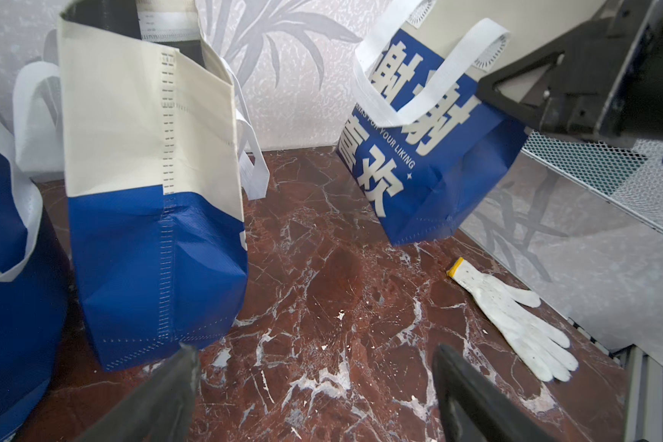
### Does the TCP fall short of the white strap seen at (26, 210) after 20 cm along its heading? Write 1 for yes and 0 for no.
0

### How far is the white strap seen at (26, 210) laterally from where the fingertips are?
21.1 cm left

